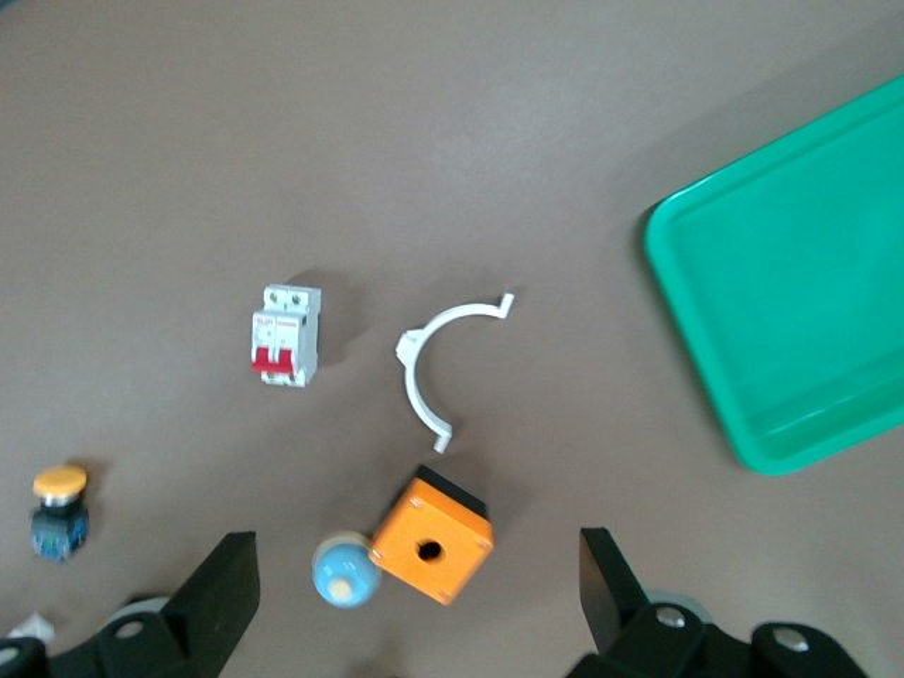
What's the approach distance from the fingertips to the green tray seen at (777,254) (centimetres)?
30.2 centimetres
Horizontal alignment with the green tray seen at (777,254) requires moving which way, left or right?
Right
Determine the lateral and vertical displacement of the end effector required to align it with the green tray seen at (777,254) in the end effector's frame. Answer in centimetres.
Right: 28.4 centimetres, up: 9.8 centimetres
